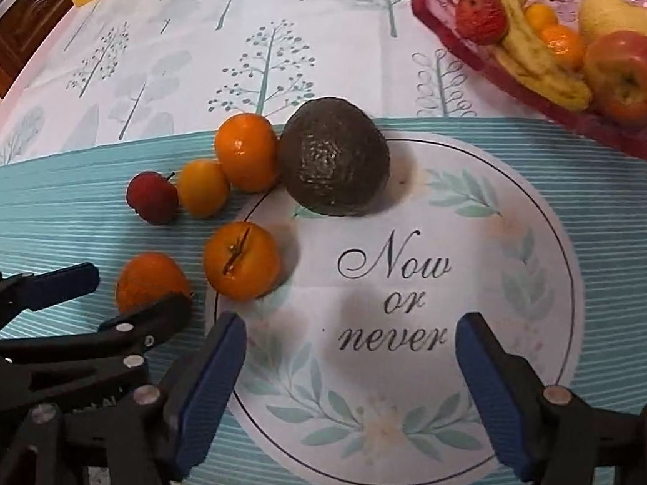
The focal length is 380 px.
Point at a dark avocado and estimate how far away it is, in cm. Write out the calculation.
Pixel: (333, 152)
Edge pixels: (298, 203), (366, 115)
Apparent size = sqrt((366 - 298)^2 + (203 - 115)^2) = 111 px
Actual size: about 5.4 cm
Depth = focal length * actual size / apparent size = 380 * 5.4 / 111 = 18.5 cm
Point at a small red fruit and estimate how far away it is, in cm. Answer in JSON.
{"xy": [153, 197], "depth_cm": 20.4}
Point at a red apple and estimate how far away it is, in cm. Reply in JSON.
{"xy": [628, 73], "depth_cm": 17.0}
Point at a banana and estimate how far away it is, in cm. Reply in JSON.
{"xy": [524, 57], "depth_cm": 19.8}
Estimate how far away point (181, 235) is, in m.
0.221
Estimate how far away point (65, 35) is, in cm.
41.2
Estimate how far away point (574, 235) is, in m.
0.188
